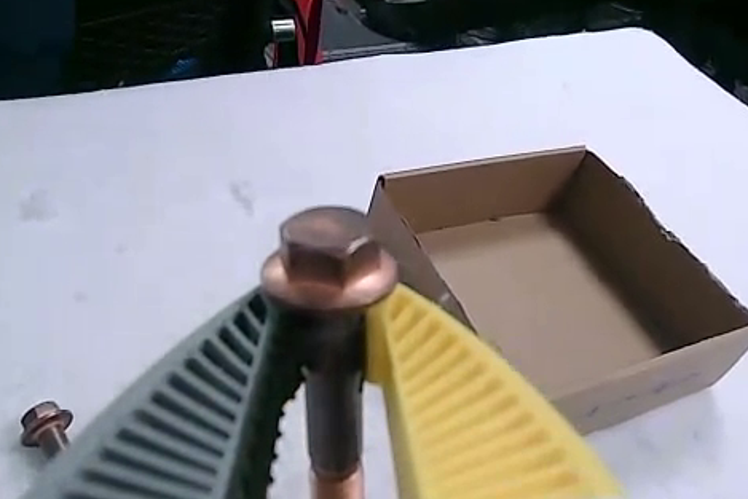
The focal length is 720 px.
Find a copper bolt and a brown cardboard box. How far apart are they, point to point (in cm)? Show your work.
Copper bolt: pixel (330, 271), depth: about 11.5 cm
Brown cardboard box: pixel (539, 247), depth: about 45.3 cm
Difference across the image: about 11.6 cm
Depth difference = 45.3 - 11.5 = 33.8 cm
Straight-line distance = sqrt(difference across the image^2 + depth difference^2) = sqrt(11.6^2 + 33.8^2) = 35.7 cm
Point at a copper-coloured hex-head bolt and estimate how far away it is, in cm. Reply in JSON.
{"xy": [43, 423], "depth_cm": 28.9}
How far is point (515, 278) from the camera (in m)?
0.427
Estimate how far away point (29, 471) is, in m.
0.288
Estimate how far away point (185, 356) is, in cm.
10.0
